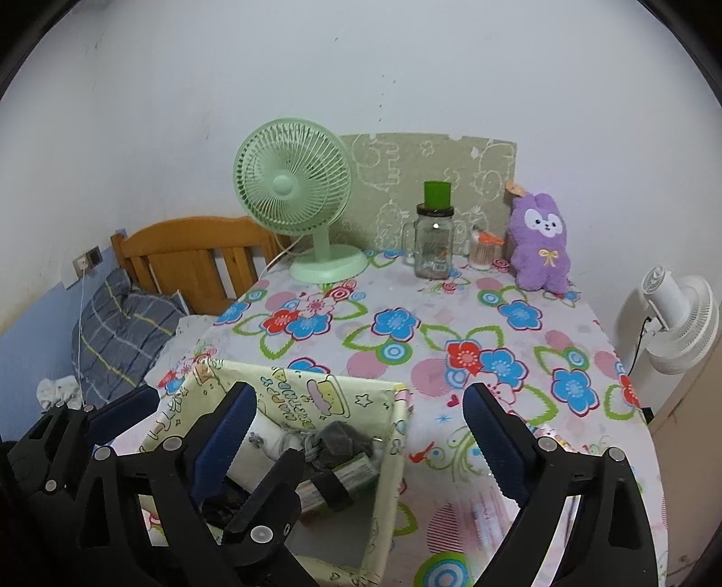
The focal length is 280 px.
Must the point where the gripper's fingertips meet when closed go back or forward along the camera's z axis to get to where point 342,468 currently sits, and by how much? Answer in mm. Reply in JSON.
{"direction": "forward", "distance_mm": 56}

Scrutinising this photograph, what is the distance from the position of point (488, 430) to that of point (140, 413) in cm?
18.1

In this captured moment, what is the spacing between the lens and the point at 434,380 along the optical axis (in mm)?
328

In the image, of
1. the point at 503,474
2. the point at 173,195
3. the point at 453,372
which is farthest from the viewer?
the point at 173,195

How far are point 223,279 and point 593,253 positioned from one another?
1.12 m

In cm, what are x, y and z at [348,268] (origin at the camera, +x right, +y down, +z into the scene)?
(-2.1, -8.5, 57.6)

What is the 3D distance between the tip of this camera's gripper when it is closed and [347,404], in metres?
0.10

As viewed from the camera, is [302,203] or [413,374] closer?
[413,374]

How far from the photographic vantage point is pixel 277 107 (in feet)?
1.73

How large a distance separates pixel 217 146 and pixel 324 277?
51.3 cm

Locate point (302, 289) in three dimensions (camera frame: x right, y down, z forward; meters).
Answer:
(-0.112, -0.039, 0.544)

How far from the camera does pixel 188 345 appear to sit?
53.8 centimetres

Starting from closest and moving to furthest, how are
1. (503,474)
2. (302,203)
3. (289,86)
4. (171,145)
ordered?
1. (503,474)
2. (302,203)
3. (289,86)
4. (171,145)

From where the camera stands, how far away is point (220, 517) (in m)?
0.16

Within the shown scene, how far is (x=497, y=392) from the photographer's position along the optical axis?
0.30 m

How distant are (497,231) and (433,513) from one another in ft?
1.94

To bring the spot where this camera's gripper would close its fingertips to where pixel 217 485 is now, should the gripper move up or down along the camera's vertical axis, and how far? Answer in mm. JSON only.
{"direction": "down", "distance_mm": 21}

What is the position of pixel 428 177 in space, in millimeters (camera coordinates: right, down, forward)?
(155, -295, 561)

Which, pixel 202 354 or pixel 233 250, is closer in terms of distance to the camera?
pixel 202 354

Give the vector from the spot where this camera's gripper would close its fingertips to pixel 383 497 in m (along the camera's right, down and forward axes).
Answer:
(0.014, 0.074, 0.007)

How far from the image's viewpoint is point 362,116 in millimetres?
511

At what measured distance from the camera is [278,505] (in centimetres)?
7.2

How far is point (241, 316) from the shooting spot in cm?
48.2

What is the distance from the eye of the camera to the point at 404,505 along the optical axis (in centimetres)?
20.4

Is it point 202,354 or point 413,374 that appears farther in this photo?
point 202,354

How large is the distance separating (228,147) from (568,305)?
0.90 meters

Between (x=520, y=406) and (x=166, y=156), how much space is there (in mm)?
1103
